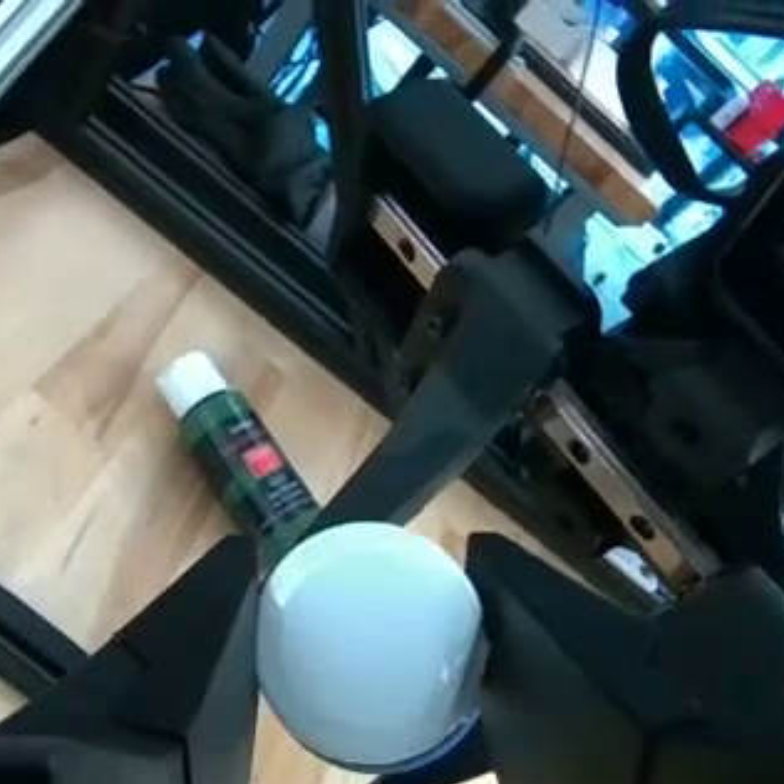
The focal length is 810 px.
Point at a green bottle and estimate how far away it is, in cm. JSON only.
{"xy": [241, 460], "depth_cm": 33.6}
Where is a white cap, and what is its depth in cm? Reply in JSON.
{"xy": [368, 623], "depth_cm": 8.9}
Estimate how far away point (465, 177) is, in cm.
16.4
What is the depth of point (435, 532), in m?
0.431
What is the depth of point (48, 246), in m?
0.382
